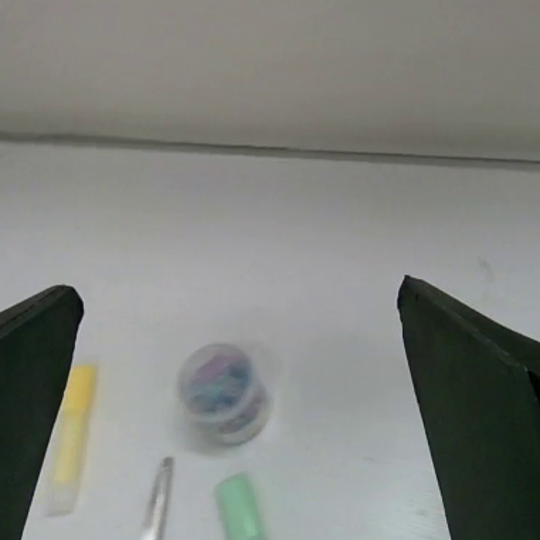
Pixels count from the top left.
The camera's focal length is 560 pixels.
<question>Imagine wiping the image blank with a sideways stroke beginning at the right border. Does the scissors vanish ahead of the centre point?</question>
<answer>no</answer>
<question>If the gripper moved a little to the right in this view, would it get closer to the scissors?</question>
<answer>no</answer>
